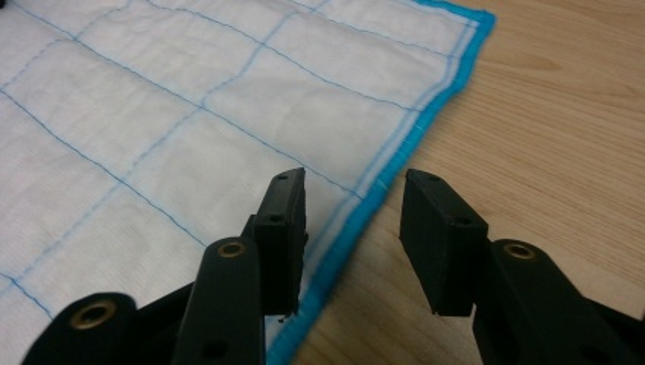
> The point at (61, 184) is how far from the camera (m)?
0.131 m, roughly.
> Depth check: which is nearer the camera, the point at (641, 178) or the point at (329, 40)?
Should be the point at (641, 178).
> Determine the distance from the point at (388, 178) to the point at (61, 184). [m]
Around 0.130 m.
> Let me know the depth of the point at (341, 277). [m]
Looks like 0.109 m.
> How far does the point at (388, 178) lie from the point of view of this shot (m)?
0.127 m or so.
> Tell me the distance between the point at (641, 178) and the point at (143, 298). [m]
About 0.184 m, straight-line.
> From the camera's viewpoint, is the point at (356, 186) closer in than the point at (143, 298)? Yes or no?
No.
